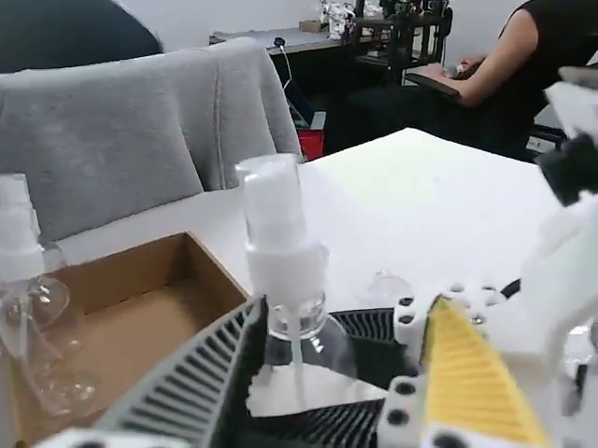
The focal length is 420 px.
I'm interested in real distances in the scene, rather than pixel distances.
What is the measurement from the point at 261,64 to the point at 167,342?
392 mm

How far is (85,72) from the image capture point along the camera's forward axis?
1.514 ft

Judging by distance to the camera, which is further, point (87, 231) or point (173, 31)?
point (173, 31)

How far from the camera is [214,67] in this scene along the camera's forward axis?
0.58m

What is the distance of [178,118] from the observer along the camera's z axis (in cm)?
56.8

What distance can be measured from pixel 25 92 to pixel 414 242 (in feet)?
1.50

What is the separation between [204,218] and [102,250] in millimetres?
129

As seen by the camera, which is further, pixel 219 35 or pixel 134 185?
pixel 219 35

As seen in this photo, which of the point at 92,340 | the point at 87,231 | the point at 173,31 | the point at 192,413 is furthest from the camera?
the point at 173,31

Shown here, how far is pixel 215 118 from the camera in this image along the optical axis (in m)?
0.60

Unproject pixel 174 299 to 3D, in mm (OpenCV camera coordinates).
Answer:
(-131, 77, 437)

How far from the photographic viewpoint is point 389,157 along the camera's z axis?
732 millimetres

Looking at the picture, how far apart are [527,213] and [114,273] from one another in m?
0.51

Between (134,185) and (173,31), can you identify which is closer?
(134,185)

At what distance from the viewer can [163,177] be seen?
0.58 m

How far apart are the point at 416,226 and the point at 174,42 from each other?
7.922 feet

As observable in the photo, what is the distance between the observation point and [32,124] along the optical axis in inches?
17.46

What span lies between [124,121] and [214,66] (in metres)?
0.15

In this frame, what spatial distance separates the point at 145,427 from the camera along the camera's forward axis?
0.08m

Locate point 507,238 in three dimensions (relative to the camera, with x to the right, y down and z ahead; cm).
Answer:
(25.5, 1.7, 52.1)

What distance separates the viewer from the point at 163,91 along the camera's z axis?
1.752 ft

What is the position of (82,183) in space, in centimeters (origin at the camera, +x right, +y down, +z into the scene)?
(-26.1, -4.9, 50.6)

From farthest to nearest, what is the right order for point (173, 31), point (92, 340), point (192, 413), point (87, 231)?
point (173, 31) > point (87, 231) > point (92, 340) > point (192, 413)
